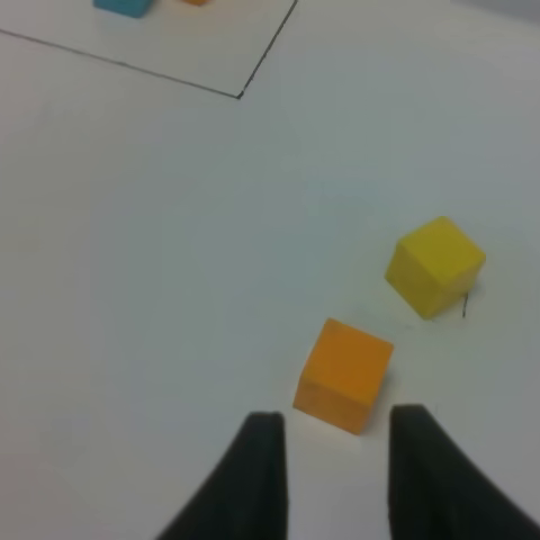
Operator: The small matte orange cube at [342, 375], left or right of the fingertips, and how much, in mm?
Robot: 22 mm to the right to line up with the small matte orange cube at [342, 375].
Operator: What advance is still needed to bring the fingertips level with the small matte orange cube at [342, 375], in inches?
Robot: 8.3 in or so.
